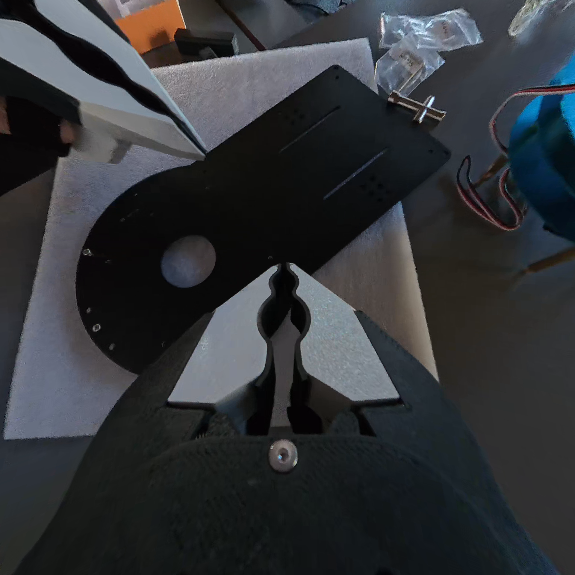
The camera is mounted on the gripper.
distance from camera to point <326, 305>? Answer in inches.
3.9 inches
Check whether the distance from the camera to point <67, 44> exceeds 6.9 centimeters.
yes
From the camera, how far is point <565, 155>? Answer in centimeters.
10.6 centimeters
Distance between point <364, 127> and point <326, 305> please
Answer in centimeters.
17.1 centimeters
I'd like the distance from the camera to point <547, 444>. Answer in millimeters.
137 millimeters
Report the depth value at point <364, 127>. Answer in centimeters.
19.3 centimeters
